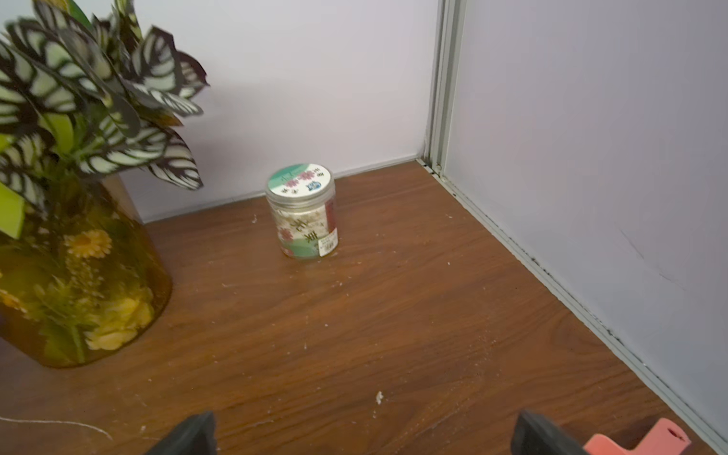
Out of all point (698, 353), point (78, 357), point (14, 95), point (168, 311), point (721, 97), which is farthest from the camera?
point (168, 311)

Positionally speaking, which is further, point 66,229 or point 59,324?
point 59,324

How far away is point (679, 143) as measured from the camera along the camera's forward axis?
0.868 ft

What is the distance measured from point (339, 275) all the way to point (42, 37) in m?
0.316

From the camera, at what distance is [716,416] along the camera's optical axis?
26.3cm

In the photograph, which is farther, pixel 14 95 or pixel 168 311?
pixel 168 311

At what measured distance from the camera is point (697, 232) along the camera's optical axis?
0.263 m

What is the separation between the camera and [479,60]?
47.8 cm

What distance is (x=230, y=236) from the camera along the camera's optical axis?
1.580 feet

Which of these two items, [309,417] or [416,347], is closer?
[309,417]

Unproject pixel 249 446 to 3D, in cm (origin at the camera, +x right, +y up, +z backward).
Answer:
(-9.5, -17.1, -25.5)

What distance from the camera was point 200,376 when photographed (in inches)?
11.96

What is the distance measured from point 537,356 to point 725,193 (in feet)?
0.605

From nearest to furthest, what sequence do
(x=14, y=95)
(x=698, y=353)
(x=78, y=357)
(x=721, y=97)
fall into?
1. (x=14, y=95)
2. (x=721, y=97)
3. (x=698, y=353)
4. (x=78, y=357)

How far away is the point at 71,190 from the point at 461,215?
469 mm

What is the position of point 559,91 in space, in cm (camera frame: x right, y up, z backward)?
(20.7, 13.4, -36.1)

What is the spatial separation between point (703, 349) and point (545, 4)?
13.19 inches

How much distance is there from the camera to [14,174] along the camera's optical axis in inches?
7.53

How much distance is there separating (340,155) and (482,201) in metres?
0.249

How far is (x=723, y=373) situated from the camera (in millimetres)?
257

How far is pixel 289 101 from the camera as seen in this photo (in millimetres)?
500

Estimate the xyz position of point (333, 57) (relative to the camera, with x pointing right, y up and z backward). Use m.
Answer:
(-0.044, 0.229, -0.487)

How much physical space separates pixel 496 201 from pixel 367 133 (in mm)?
238
